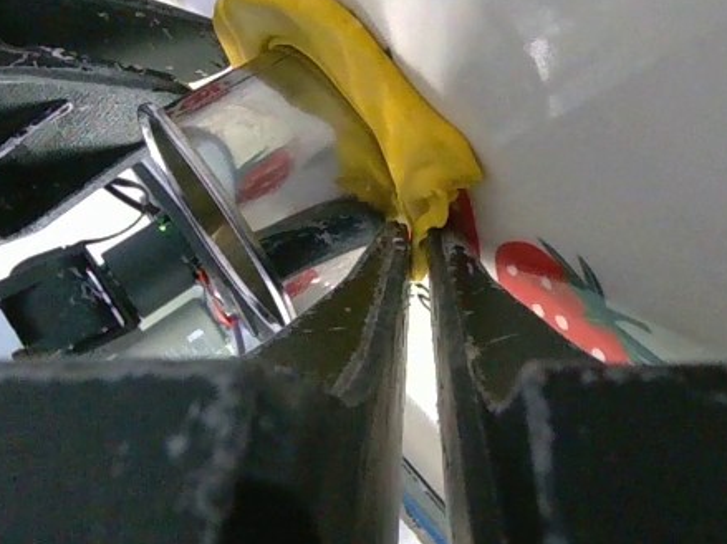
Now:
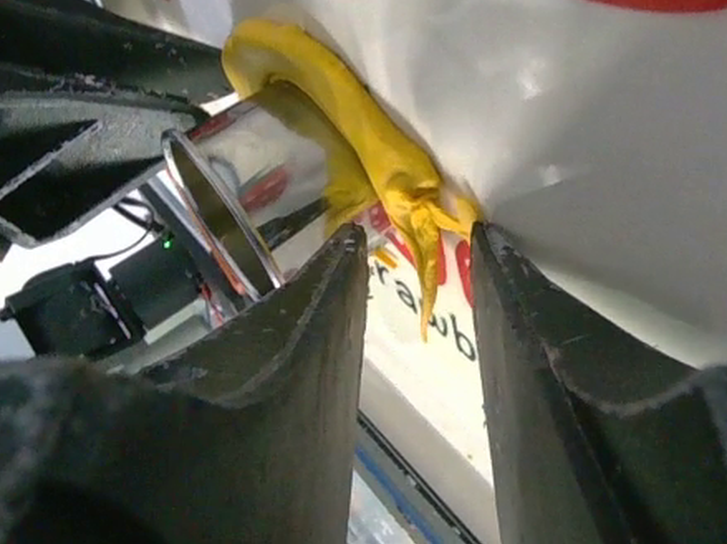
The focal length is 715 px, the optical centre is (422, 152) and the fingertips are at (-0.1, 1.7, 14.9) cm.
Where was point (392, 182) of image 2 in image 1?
[415, 169]
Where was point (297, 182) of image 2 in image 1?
[301, 167]
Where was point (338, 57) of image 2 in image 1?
[353, 14]
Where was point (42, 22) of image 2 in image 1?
out of view
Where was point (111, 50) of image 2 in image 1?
[84, 20]
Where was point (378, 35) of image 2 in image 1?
out of view
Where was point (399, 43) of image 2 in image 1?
out of view
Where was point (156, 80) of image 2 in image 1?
[135, 54]
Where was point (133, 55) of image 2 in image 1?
[109, 25]
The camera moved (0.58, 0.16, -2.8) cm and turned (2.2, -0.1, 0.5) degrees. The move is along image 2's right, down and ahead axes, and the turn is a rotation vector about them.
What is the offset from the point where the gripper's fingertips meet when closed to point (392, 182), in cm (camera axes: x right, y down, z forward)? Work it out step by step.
Match in image 1: (415, 169)
Lens distortion: small
With the camera's turn undone = (415, 169) rotated by (-2.2, 0.1, -0.5) degrees = (417, 197)
Parallax in x = 417 - 392 = 25 px
Pixels from centre = 417 - 422 = -5 px
Depth = (focal length * move right - pixels from centre * move ahead) / parallax = (715 * 0.58 - (-5) * (-2.8)) / 25 = (414.7 - 14) / 25 = 400.7 / 25 = 16.0 cm
Right of the camera = (x - centre x) * depth / focal length = (392 - 422) * 16.0 / 715 = -0.7 cm
Down from the camera = (y - centre y) * depth / focal length = (182 - 152) * 16.0 / 715 = 0.7 cm
Offset = (right, down, depth) - fingertips = (-0.7, 0.7, 16.0) - (-0.1, 1.7, 14.9) = (-0.6, -1.0, 1.1) cm
Is that point where the fingertips would close? maybe
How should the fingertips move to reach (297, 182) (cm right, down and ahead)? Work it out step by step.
Match in image 1: (301, 167)
Lens distortion: small
With the camera's turn undone = (301, 167) rotated by (-2.2, 0.1, -0.5) degrees = (302, 196)
Parallax in y = 196 - 182 = 14 px
Pixels from centre = 196 - 152 = 44 px
Depth = (focal length * move down - pixels from centre * move ahead) / parallax = (715 * 0.16 - 44 * (-2.8)) / 14 = (114.4 - (-123.2)) / 14 = 237.6 / 14 = 17.0 cm
Right of the camera = (x - centre x) * depth / focal length = (297 - 422) * 17.0 / 715 = -3.0 cm
Down from the camera = (y - centre y) * depth / focal length = (182 - 152) * 17.0 / 715 = 0.7 cm
Offset = (right, down, depth) - fingertips = (-3.0, 0.7, 17.0) - (-0.1, 1.7, 14.9) = (-2.9, -1.0, 2.1) cm
Is that point where the fingertips would close? no
